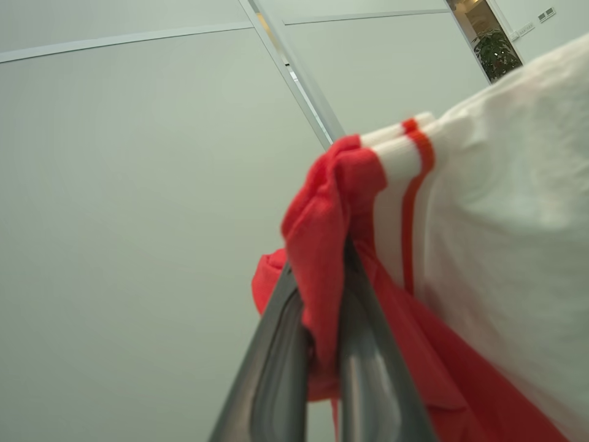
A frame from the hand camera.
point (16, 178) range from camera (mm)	443
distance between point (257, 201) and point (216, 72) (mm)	290
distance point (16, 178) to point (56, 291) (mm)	178
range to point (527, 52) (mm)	3004
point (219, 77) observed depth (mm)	627
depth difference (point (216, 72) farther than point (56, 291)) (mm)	202
